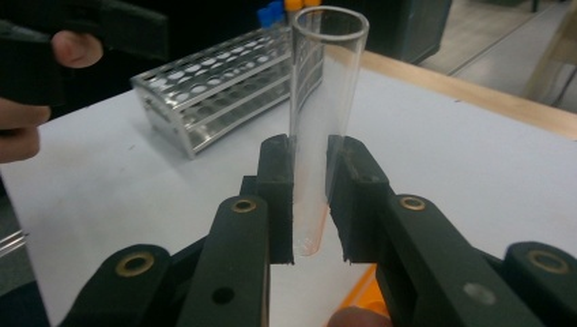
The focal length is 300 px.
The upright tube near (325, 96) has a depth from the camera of 7 cm.
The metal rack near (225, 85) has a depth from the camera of 34 cm.
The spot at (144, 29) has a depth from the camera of 16 cm.
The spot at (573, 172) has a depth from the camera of 30 cm.
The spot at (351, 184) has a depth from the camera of 8 cm.
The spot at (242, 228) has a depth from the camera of 6 cm.
